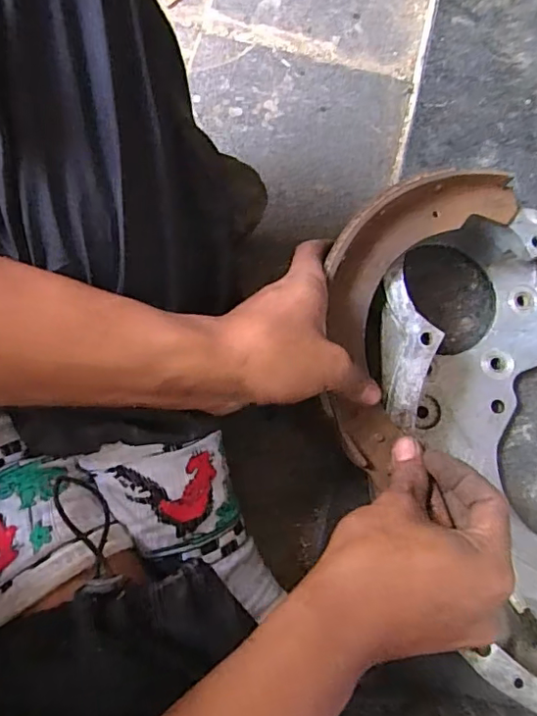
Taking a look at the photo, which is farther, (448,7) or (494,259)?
(448,7)

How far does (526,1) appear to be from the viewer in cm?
50.8

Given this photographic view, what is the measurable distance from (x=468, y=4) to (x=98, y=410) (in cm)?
49.4

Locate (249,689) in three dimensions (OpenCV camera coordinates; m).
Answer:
(-0.008, 0.136, 0.227)

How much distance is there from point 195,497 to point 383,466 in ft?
0.39

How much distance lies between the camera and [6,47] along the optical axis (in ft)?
0.82

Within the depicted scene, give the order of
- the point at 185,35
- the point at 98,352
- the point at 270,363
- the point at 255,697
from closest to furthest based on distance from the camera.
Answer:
the point at 255,697 < the point at 98,352 < the point at 270,363 < the point at 185,35

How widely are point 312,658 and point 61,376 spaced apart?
0.543ft

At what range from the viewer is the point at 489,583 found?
0.27 m

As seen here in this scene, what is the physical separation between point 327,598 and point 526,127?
0.44m

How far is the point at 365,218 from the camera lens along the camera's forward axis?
0.36 m

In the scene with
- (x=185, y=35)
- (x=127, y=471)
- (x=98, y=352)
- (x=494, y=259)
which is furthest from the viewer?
(x=185, y=35)

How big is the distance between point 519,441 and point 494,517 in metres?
0.17

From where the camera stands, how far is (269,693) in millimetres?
224

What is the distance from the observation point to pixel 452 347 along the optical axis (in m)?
0.45

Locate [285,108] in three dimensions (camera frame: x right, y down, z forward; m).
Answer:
(0.015, -0.220, 0.485)

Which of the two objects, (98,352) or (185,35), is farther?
(185,35)

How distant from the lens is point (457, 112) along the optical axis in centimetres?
48.7

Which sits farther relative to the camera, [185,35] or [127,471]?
[185,35]

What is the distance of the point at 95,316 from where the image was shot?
0.26 meters

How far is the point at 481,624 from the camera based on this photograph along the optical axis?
0.27 meters

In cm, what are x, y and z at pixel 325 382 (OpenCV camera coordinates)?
(3.2, 1.3, 30.3)

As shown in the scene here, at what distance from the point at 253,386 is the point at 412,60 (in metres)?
0.38
